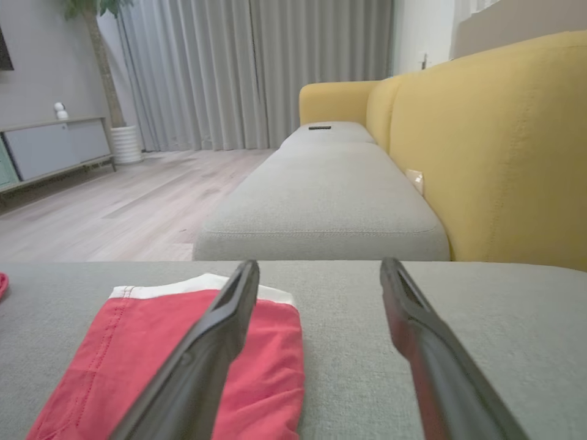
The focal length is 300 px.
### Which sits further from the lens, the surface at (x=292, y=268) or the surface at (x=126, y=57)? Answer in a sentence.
Of the two, the surface at (x=126, y=57) and the surface at (x=292, y=268), the farther is the surface at (x=126, y=57).

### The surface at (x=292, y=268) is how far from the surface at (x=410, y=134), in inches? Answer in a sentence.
The distance separating the surface at (x=410, y=134) and the surface at (x=292, y=268) is roughly 34.4 in.

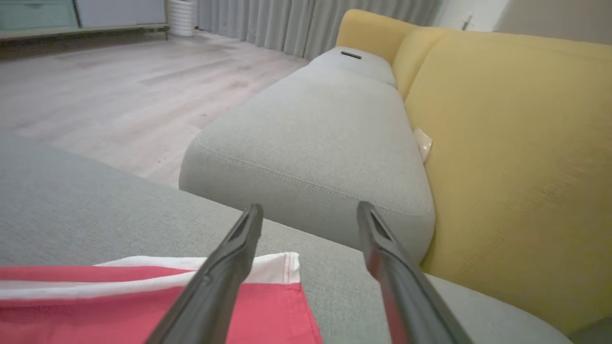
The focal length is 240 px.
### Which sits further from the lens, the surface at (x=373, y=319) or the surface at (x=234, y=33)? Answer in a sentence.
Of the two, the surface at (x=234, y=33) and the surface at (x=373, y=319), the farther is the surface at (x=234, y=33).

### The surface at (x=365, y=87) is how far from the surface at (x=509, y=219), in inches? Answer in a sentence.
The distance separating the surface at (x=509, y=219) and the surface at (x=365, y=87) is roughly 32.9 in.

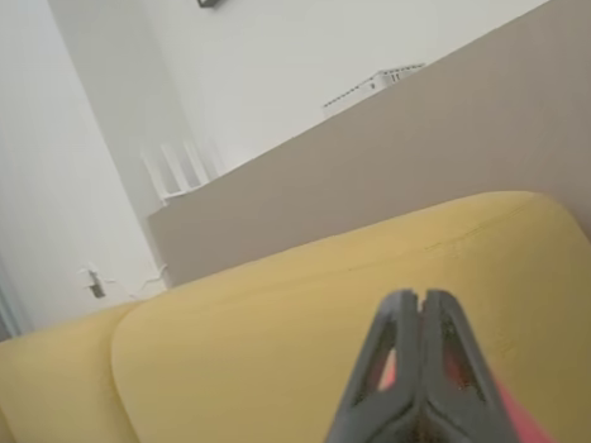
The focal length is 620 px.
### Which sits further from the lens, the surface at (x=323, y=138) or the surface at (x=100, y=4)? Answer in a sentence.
Of the two, the surface at (x=100, y=4) and the surface at (x=323, y=138), the farther is the surface at (x=100, y=4).

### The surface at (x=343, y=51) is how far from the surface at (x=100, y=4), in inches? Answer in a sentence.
The distance separating the surface at (x=100, y=4) and the surface at (x=343, y=51) is roughly 34.9 in.

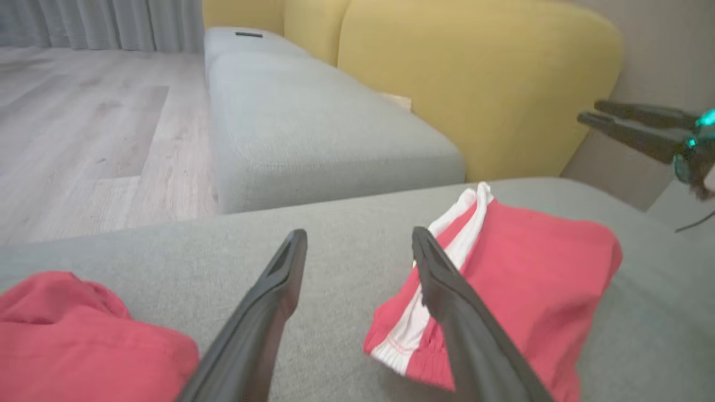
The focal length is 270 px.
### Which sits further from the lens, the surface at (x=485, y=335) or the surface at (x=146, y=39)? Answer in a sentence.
Of the two, the surface at (x=146, y=39) and the surface at (x=485, y=335), the farther is the surface at (x=146, y=39).

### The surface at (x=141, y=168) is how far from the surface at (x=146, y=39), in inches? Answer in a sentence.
The distance separating the surface at (x=146, y=39) and the surface at (x=141, y=168) is roughly 102.0 in.

